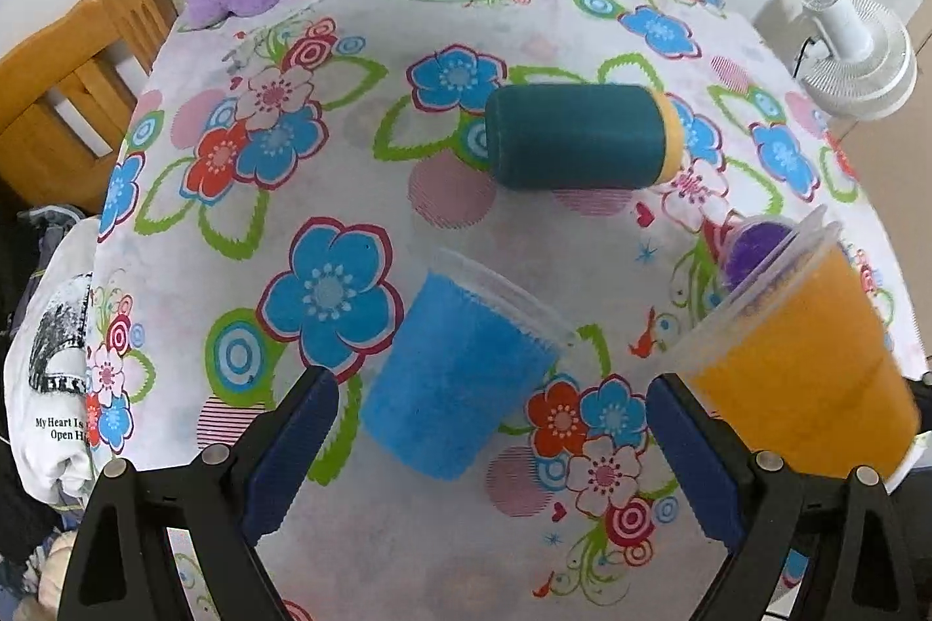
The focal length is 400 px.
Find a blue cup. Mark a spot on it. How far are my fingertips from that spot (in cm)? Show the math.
Where the fingertips would meet: pixel (488, 363), depth ≈ 13.1 cm
Blue cup: pixel (472, 347), depth ≈ 14.2 cm
Ahead = object depth − fingertip depth = 14.2 − 13.1 = 1.1 cm
Right of the fingertips ≈ -0.6 cm
Down from the fingertips ≈ -0.3 cm
Total distance = √(ahead² + right² + down²) = √(1.1² + (-0.6)² + (-0.3)²) = 1.3 cm
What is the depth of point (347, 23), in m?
0.309
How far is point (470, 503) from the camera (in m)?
0.174
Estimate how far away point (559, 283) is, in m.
0.222
